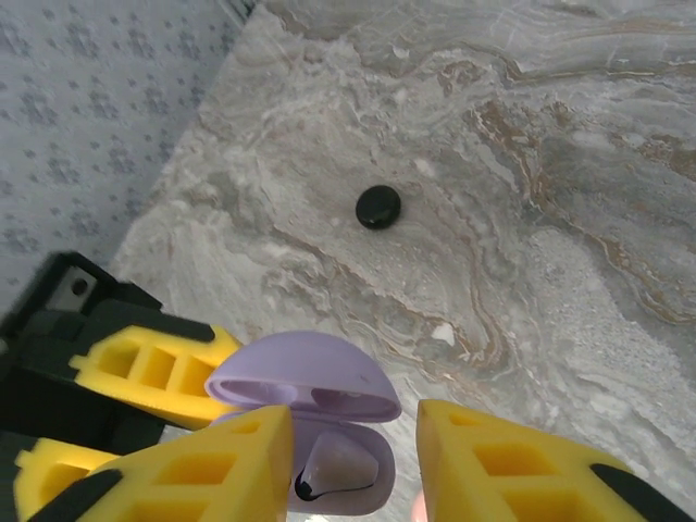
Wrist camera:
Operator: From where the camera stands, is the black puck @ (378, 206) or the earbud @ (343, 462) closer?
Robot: The earbud.
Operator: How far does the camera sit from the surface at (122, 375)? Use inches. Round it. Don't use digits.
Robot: Five inches.
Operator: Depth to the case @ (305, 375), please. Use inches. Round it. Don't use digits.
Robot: Four inches.
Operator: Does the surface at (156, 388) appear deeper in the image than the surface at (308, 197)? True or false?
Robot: False.
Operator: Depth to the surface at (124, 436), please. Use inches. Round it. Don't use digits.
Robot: Six inches.
